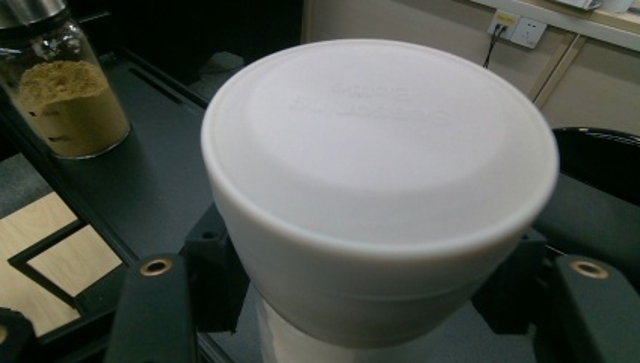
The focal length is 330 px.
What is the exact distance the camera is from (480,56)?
1679 millimetres

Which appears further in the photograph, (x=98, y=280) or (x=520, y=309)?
(x=98, y=280)

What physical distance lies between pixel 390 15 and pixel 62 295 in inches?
76.15

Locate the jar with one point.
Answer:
(64, 91)

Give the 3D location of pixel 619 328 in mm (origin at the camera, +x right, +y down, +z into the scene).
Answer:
(48, 24, 52)

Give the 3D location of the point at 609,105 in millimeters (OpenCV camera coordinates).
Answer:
(1304, -342, 1467)

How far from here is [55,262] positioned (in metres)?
0.51

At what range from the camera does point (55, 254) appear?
0.52 metres

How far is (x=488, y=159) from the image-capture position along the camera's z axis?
5.5 cm

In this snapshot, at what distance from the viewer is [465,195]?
5.1 cm

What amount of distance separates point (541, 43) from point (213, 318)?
187.1 cm

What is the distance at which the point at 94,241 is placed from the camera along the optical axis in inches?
21.22

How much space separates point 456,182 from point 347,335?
0.04 metres

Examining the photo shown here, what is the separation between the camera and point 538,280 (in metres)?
0.07

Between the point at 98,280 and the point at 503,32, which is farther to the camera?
the point at 503,32

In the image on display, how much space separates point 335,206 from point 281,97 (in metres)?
0.03

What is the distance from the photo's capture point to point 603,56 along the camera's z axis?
1387mm

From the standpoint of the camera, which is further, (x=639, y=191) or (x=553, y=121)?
(x=553, y=121)
